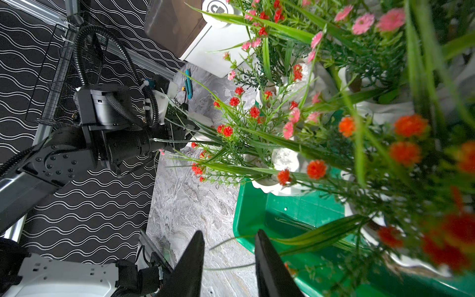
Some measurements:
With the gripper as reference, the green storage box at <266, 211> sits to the right.
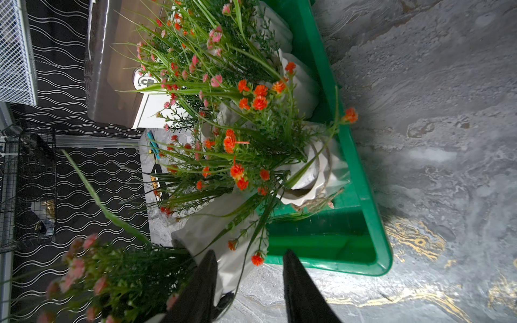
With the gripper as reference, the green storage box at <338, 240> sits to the right.
